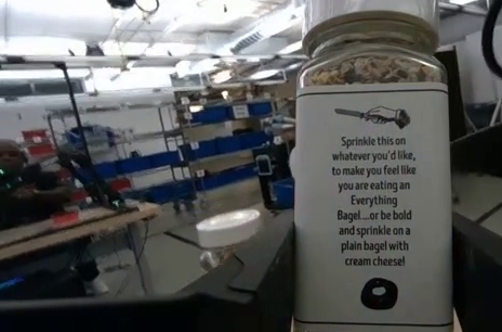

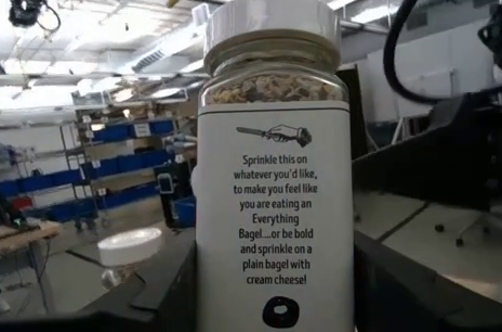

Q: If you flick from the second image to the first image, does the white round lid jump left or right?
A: right
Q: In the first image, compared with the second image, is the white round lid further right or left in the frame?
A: right
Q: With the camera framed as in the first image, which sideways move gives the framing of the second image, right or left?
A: right
